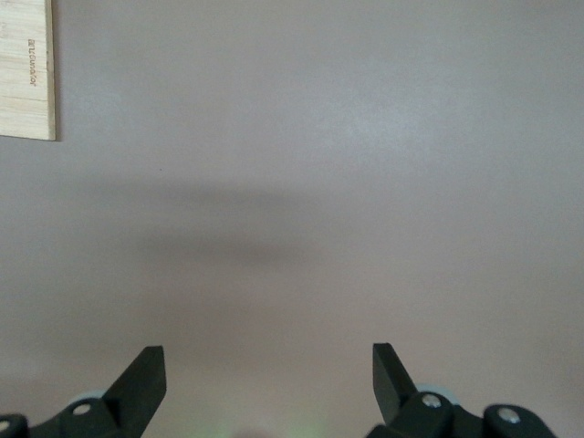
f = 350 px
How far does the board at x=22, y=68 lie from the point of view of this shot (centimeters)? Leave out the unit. 56.7
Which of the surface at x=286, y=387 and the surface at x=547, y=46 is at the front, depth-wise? surface at x=547, y=46
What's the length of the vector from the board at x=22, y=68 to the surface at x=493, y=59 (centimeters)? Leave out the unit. 74.6
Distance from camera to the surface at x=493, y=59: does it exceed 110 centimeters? no
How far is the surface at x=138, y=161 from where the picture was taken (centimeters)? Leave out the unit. 60.0
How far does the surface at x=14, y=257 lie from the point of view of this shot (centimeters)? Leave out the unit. 64.5
